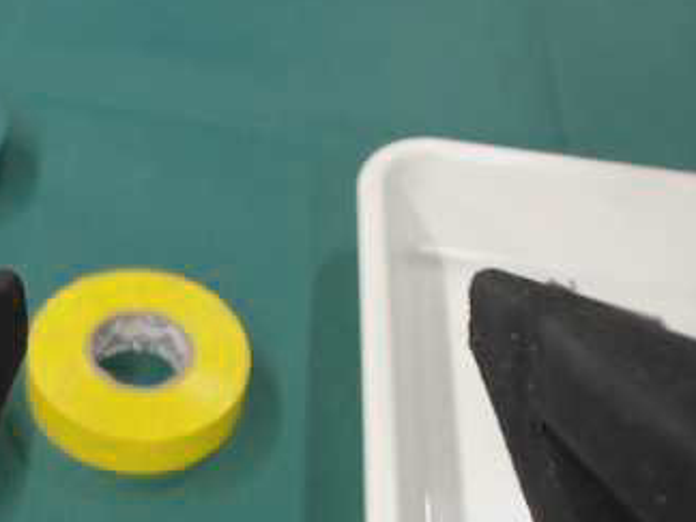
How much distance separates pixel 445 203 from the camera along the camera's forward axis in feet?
1.720

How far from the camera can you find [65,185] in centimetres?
52.4

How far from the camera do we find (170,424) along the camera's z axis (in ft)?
1.422

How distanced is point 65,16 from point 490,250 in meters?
0.215

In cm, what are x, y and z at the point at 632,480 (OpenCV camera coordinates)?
(2.2, 1.7, 10.9)

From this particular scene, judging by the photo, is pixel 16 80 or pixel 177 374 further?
pixel 16 80

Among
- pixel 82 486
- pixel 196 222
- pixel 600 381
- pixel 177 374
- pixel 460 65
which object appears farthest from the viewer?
pixel 460 65

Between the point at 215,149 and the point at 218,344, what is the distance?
4.77 inches

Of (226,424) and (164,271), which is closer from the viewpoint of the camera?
(226,424)

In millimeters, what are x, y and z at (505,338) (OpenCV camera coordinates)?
(16, 8, 145)

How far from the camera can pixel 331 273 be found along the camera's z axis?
518 mm

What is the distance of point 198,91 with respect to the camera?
22.86 inches

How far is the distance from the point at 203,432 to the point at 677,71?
1.088 feet

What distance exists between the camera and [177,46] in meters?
0.600

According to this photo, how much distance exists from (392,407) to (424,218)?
4.69 inches

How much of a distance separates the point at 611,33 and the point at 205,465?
1.101 feet

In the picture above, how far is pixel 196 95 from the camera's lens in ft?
1.896

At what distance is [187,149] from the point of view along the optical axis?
0.552m

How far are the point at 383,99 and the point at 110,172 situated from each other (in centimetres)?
13.1

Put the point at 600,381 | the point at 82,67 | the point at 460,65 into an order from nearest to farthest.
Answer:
1. the point at 600,381
2. the point at 82,67
3. the point at 460,65

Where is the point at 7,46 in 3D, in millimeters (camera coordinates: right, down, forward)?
(-143, -90, 578)

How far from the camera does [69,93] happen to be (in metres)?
0.563
